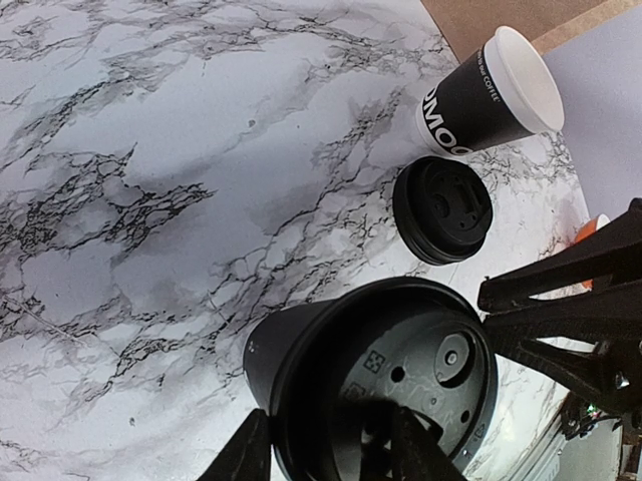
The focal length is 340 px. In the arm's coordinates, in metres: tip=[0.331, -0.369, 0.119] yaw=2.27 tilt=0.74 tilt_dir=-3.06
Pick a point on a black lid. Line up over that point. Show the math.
Black lid: at (442, 207)
Going straight down, the gripper lands at: (330, 423)
Gap right in the image ≈ 0.141 m
Gap up in the image ≈ 0.104 m
Image right, in the arm's axes = (cos(yaw), sin(yaw)) = (cos(2.27), sin(2.27)) = (-0.644, 0.765)
Image up, in the arm's axes = (-sin(yaw), cos(yaw)) = (-0.765, -0.644)
Move = gap right · image right + gap up · image up = 0.141 · (-0.644, 0.765) + 0.104 · (-0.765, -0.644) = (-0.170, 0.041) m
Goal = tip + move = (0.331, -0.369) + (-0.170, 0.041) = (0.161, -0.328) m
Distance to move = √((-0.170)² + 0.041²) = 0.175 m
Lined up already (within 0.02 m)? 0.175 ≥ 0.02, so no
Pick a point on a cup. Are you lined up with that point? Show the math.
Cup: at (500, 97)
Going straight down, the gripper lands at: (330, 423)
Gap right in the image ≈ 0.144 m
Gap up in the image ≈ 0.169 m
Image right, in the arm's axes = (cos(yaw), sin(yaw)) = (cos(2.27), sin(2.27)) = (-0.644, 0.765)
Image up, in the arm's axes = (-sin(yaw), cos(yaw)) = (-0.765, -0.644)
Move = gap right · image right + gap up · image up = 0.144 · (-0.644, 0.765) + 0.169 · (-0.765, -0.644) = (-0.222, 0.001) m
Goal = tip + move = (0.331, -0.369) + (-0.222, 0.001) = (0.109, -0.368) m
Distance to move = √((-0.222)² + 0.001²) = 0.222 m
Lined up (within 0.02 m)? 0.222 ≥ 0.02, so no
